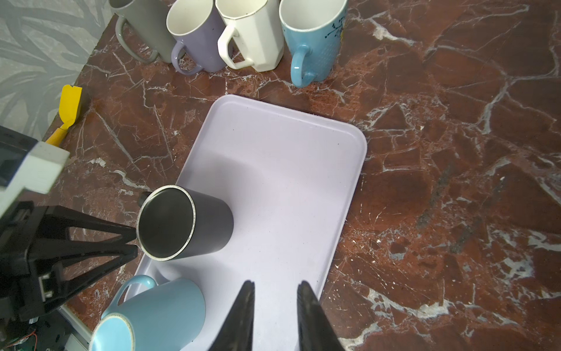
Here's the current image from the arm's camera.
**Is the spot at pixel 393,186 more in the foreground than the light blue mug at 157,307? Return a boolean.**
False

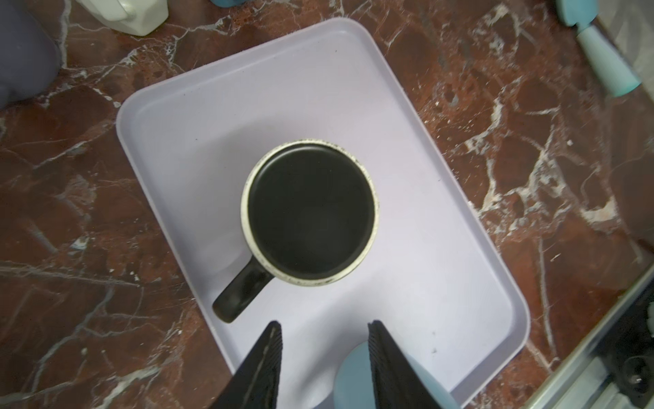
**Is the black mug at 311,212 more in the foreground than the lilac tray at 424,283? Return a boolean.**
True

